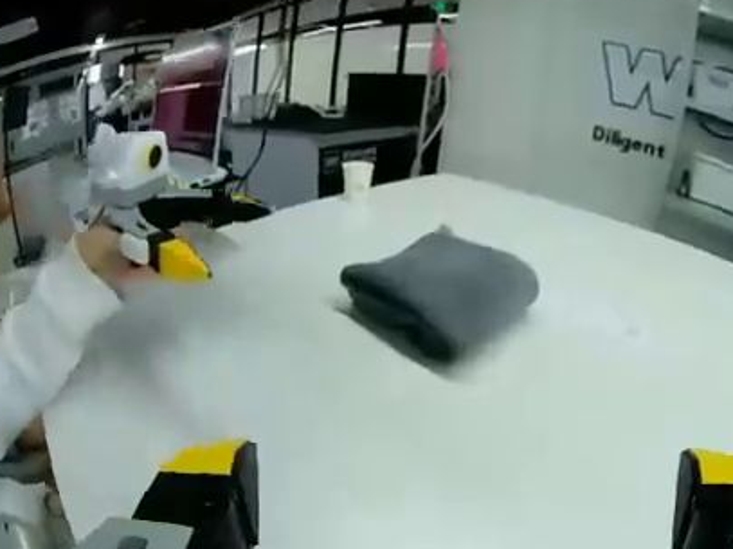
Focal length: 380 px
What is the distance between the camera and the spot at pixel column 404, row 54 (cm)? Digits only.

350.8

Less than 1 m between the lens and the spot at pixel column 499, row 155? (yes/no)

No

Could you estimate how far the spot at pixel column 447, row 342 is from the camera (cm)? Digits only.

35.0

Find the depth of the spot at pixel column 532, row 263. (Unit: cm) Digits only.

60.8

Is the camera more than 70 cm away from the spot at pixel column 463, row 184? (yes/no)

Yes

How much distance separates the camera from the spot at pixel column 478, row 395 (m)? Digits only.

0.339

